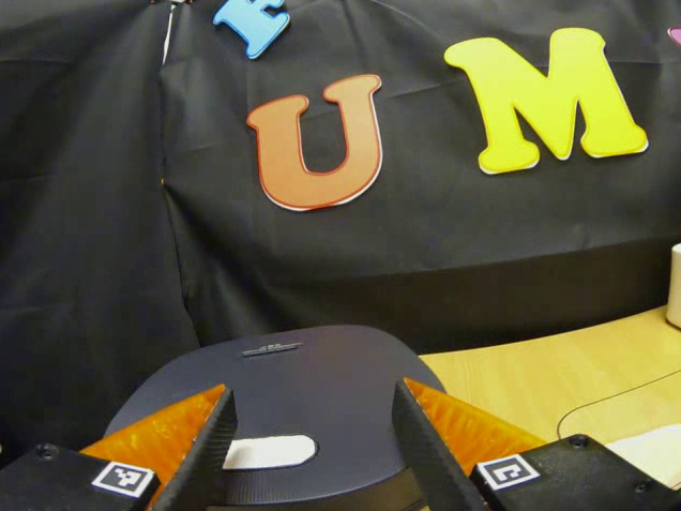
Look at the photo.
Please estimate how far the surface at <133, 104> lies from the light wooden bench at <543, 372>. 111.9 cm
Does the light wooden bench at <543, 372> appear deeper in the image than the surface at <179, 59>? No
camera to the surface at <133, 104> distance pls 70.5 cm
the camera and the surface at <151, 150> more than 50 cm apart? Yes
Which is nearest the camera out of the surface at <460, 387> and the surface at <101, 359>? The surface at <460, 387>
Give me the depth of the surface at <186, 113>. 74.2 cm
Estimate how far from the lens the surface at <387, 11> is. 52.8 cm
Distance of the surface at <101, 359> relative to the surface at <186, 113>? 72.4 cm
